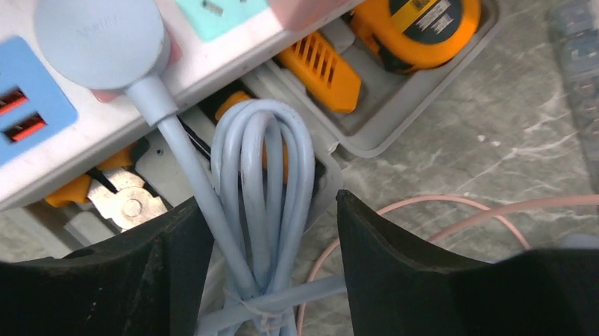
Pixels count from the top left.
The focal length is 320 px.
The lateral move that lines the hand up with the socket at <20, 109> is 85 millimetres left.
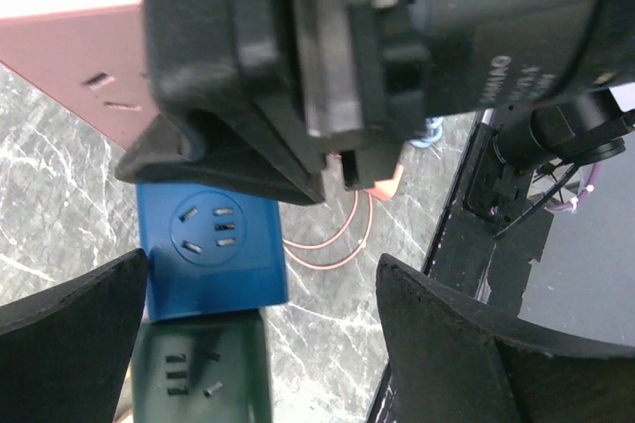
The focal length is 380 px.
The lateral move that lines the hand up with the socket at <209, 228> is 21 millimetres left.
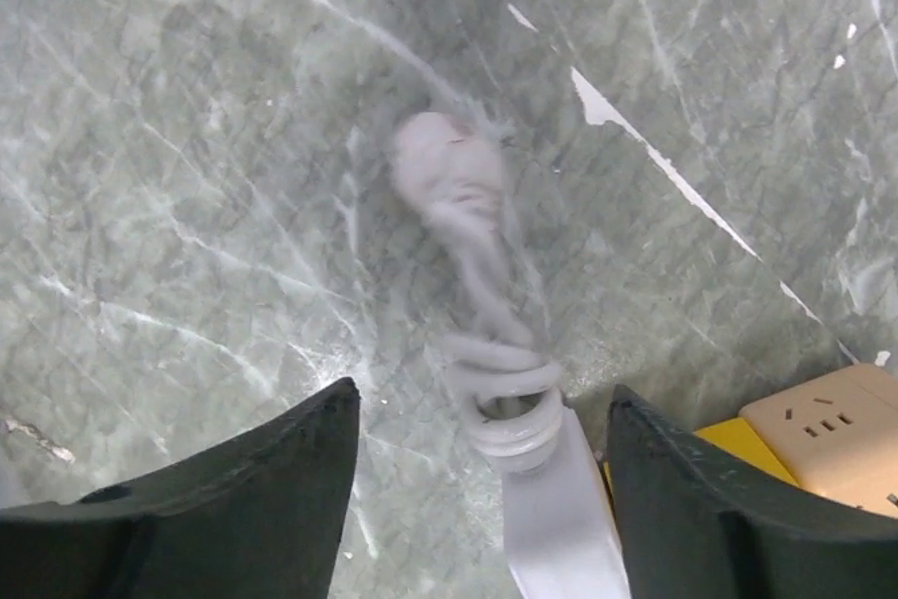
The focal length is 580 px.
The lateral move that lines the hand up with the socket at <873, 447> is 127 millimetres right.
